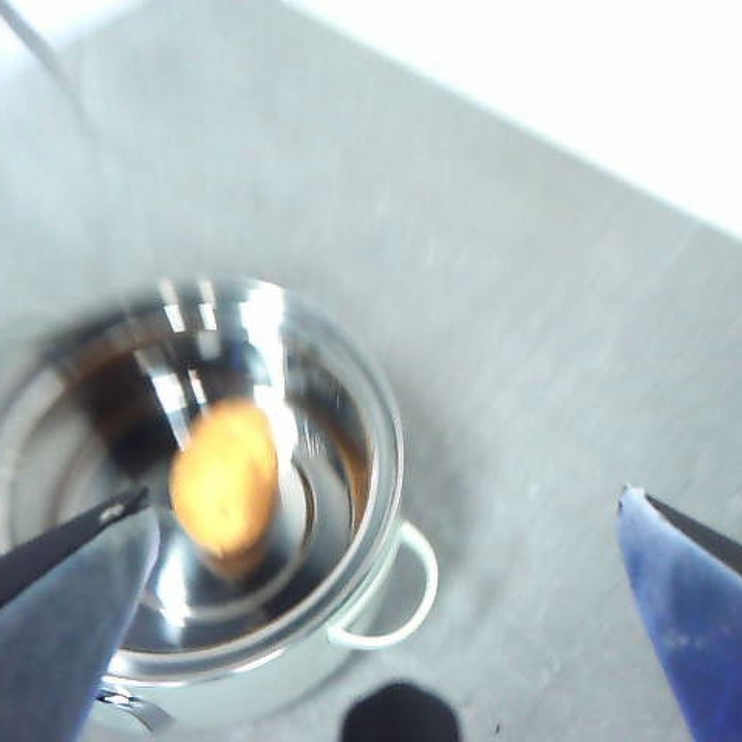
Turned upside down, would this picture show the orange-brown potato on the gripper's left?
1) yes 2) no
2

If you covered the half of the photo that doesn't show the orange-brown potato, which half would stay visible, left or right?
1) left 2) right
1

